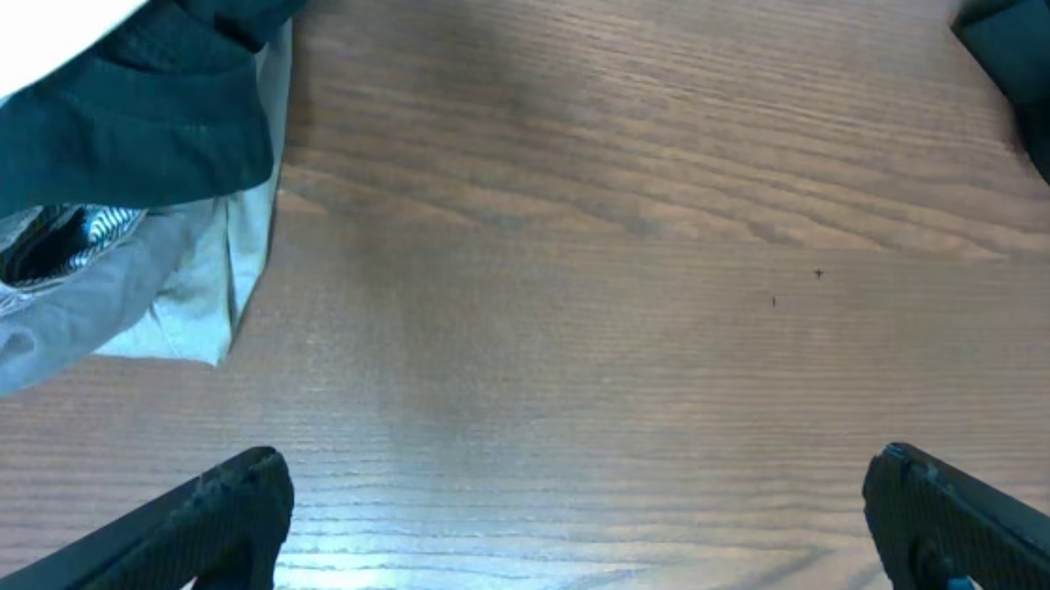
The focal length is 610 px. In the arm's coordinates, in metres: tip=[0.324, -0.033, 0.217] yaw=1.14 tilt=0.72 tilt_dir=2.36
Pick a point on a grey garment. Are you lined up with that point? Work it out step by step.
Grey garment: at (34, 342)
Where the gripper would land if lowered vertically: (445, 414)
Gap right in the picture ~ -0.148 m
Gap up in the picture ~ 0.027 m
Picture right, in the arm's axes = (cos(yaw), sin(yaw)) = (cos(1.14), sin(1.14)) = (0.418, 0.909)
Picture up, in the arm's axes = (-sin(yaw), cos(yaw)) = (-0.909, 0.418)
Move = gap right * picture right + gap up * picture up = -0.148 * (0.418, 0.909) + 0.027 * (-0.909, 0.418) = (-0.086, -0.123) m
Goal = tip + move = (0.324, -0.033) + (-0.086, -0.123) = (0.238, -0.156) m
Length of the move = sqrt((-0.086)**2 + (-0.123)**2) = 0.150 m
Lined up (within 0.02 m)? 0.150 >= 0.02, so no
